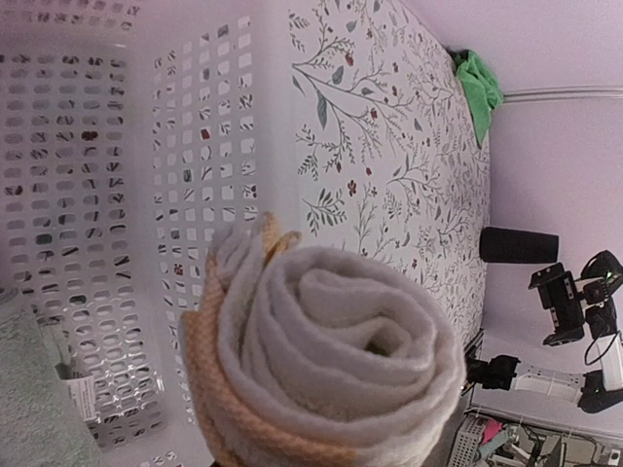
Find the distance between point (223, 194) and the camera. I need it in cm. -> 15.4 centimetres.
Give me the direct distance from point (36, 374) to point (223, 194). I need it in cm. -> 12.7 centimetres.
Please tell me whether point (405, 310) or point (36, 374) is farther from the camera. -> Point (36, 374).
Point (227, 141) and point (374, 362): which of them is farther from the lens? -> Point (227, 141).
